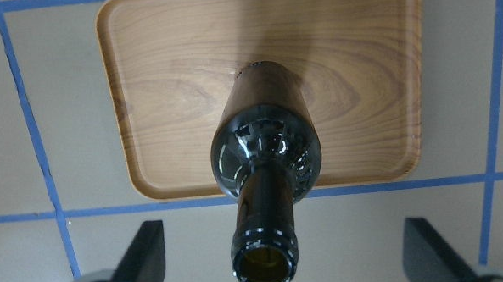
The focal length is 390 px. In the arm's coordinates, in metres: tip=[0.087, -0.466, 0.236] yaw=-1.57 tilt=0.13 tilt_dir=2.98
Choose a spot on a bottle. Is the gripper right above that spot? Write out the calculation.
Bottle: at (266, 157)
Going straight down, the gripper lands at: (279, 207)
Gap right in the image ~ -0.006 m
Gap up in the image ~ 0.003 m
Image right, in the arm's axes = (cos(yaw), sin(yaw)) = (cos(-1.57), sin(-1.57)) = (0.001, -1.000)
Image up, in the arm's axes = (-sin(yaw), cos(yaw)) = (1.000, 0.001)
Move = gap right * image right + gap up * image up = -0.006 * (0.001, -1.000) + 0.003 * (1.000, 0.001) = (0.003, 0.006) m
Target = tip + move = (0.087, -0.466) + (0.003, 0.006) = (0.090, -0.460) m
Length of the move = sqrt(0.003**2 + 0.006**2) = 0.007 m
Lined up (within 0.02 m)? 0.007 < 0.02, so yes
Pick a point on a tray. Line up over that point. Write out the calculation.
Tray: at (342, 27)
Going straight down, the gripper lands at: (279, 207)
Gap right in the image ~ 0.071 m
Gap up in the image ~ 0.058 m
Image right, in the arm's axes = (cos(yaw), sin(yaw)) = (cos(-1.57), sin(-1.57)) = (0.001, -1.000)
Image up, in the arm's axes = (-sin(yaw), cos(yaw)) = (1.000, 0.001)
Move = gap right * image right + gap up * image up = 0.071 * (0.001, -1.000) + 0.058 * (1.000, 0.001) = (0.058, -0.071) m
Target = tip + move = (0.087, -0.466) + (0.058, -0.071) = (0.145, -0.537) m
Length of the move = sqrt(0.058**2 + (-0.071)**2) = 0.092 m
Already lined up (within 0.02 m)? 0.092 >= 0.02, so no
